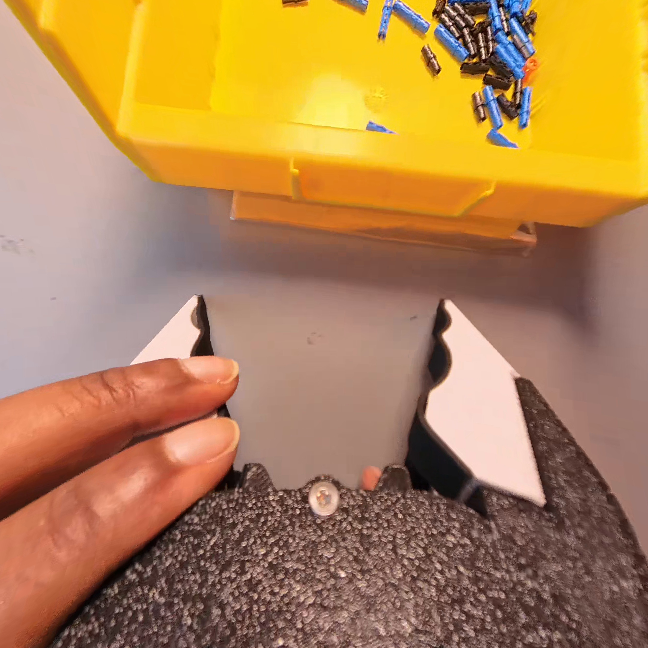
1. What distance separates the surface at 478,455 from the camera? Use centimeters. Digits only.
6.3
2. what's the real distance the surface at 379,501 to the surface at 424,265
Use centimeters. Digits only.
13.2
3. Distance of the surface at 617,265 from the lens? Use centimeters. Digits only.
16.3
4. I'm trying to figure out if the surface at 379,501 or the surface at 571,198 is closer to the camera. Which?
surface at 379,501
